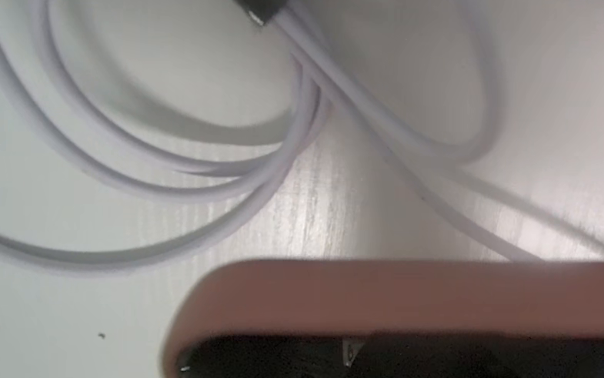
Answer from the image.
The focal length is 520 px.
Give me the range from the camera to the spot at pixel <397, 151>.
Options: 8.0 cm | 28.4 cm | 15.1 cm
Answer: 15.1 cm
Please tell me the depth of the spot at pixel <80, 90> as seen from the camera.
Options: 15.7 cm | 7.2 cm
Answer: 15.7 cm
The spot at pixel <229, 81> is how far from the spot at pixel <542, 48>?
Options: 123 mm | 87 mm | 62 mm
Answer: 87 mm
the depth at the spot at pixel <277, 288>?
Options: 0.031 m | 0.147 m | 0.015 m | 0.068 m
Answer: 0.068 m
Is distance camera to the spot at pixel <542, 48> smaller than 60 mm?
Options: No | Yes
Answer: No
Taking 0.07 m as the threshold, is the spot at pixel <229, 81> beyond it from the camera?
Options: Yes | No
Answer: Yes
